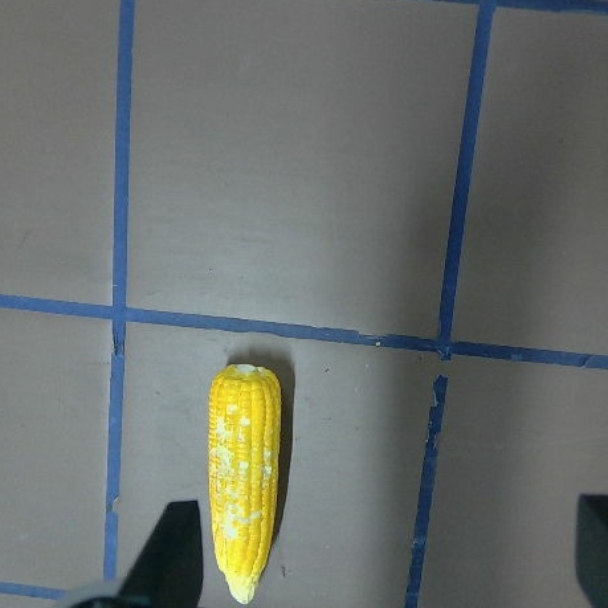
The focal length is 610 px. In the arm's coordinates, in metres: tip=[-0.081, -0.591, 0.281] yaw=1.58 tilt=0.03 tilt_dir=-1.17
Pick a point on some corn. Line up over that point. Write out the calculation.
Corn: pixel (245, 403)
Where the gripper would land: (369, 321)
Error right in the image ~ -0.082 m
Error up in the image ~ -0.046 m
Image right, in the arm's axes = (cos(yaw), sin(yaw)) = (cos(1.58), sin(1.58)) = (-0.009, 1.000)
Image up, in the arm's axes = (-sin(yaw), cos(yaw)) = (-1.000, -0.009)
Move = error right * image right + error up * image up = -0.082 * (-0.009, 1.000) + (-0.046) * (-1.000, -0.009) = (0.047, -0.082) m
New position = tip + move = (-0.081, -0.591) + (0.047, -0.082) = (-0.034, -0.673) m
Distance to move = sqrt(0.047**2 + (-0.082)**2) = 0.095 m
Lined up already (within 0.02 m)? 0.095 >= 0.02, so no
